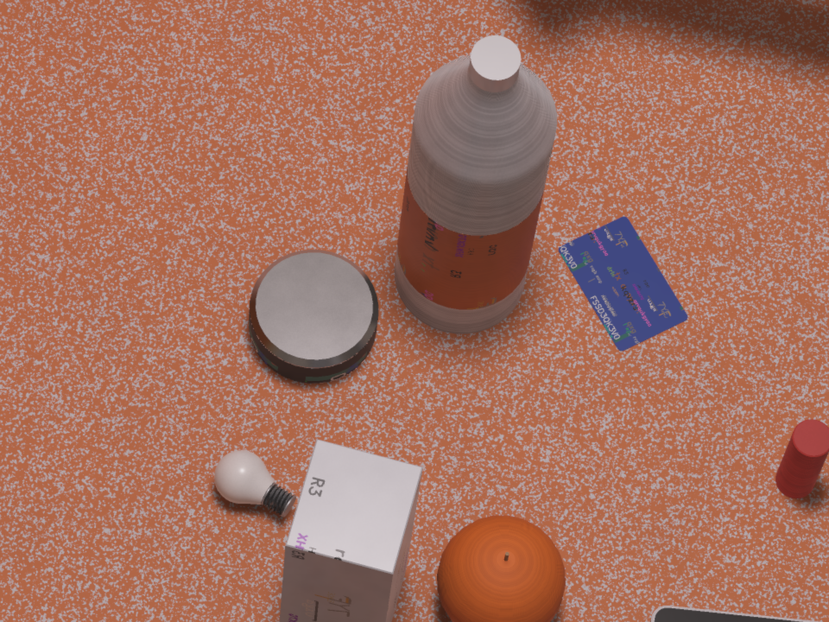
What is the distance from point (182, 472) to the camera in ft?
8.00

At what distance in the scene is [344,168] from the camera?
2.53m

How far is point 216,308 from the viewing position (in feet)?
8.16

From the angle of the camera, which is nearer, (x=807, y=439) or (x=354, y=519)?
(x=354, y=519)

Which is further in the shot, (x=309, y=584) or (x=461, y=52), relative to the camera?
(x=461, y=52)

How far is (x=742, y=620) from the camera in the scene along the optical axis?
94.87 inches

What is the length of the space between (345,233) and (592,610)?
1.016 ft

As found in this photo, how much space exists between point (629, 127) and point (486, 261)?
222 mm

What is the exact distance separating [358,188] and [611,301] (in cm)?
18.8

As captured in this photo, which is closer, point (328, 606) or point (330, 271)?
point (328, 606)

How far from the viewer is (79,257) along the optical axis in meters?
2.50

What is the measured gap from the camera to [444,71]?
2285 millimetres

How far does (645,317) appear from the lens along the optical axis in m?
2.50

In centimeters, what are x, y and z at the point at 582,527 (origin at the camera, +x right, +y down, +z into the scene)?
(11.0, 14.1, 243.8)

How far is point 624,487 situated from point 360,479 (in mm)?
266

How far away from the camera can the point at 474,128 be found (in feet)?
7.39

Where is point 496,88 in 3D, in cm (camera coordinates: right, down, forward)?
(4.9, -13.2, 222.7)
